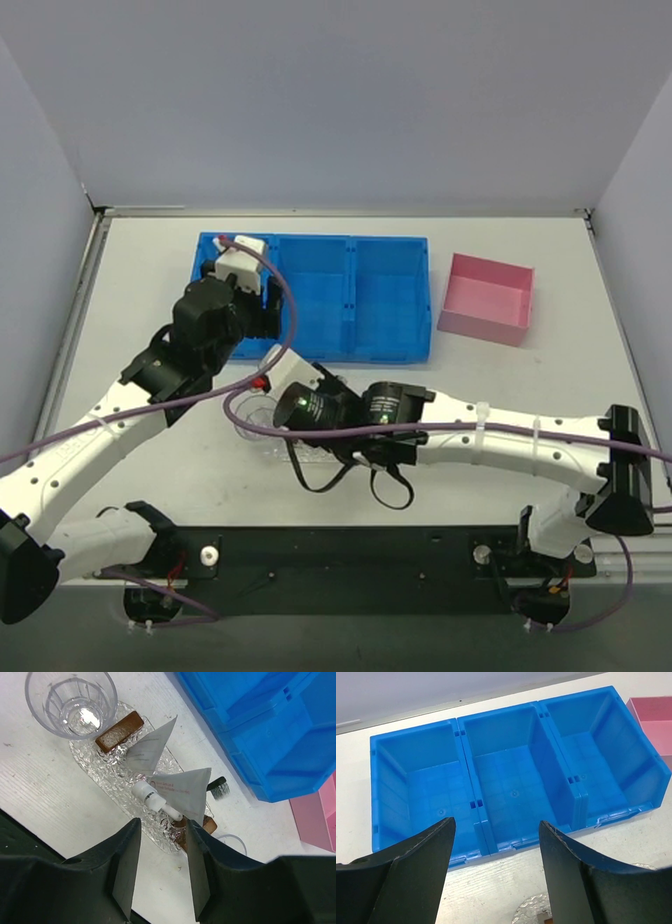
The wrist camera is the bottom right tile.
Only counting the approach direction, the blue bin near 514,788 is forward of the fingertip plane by 21.1cm.
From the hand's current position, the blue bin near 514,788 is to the right.
